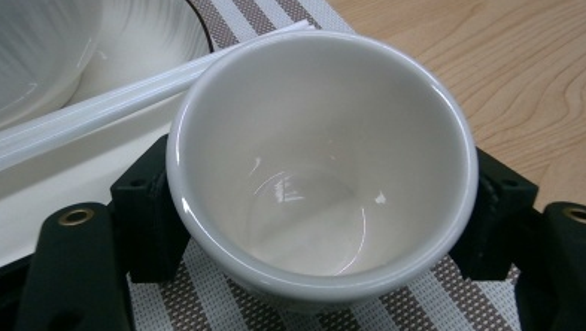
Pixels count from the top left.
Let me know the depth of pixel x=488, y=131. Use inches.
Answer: 6
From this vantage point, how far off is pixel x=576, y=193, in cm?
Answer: 14
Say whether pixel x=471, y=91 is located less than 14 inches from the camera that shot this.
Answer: Yes
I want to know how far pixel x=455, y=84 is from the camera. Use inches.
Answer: 7
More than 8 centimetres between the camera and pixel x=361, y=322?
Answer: Yes
